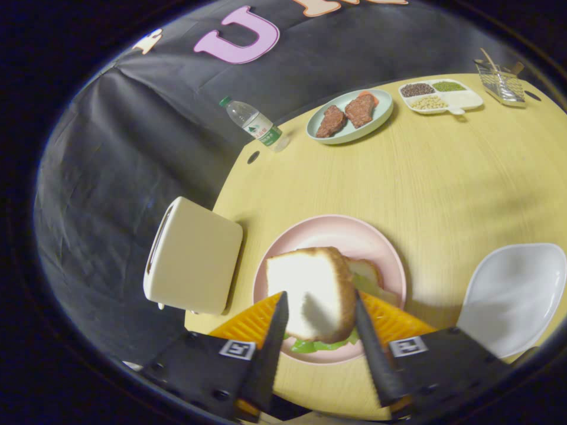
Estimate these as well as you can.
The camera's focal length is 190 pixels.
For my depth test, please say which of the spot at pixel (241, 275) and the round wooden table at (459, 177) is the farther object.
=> The spot at pixel (241, 275).
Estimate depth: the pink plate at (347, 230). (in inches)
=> 9.1 in.
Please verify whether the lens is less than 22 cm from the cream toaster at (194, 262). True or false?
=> False.
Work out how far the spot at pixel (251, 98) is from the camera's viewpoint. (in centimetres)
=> 61.9 cm.
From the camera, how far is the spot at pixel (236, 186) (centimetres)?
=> 61.1 cm.
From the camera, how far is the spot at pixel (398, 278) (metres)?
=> 0.159 m.
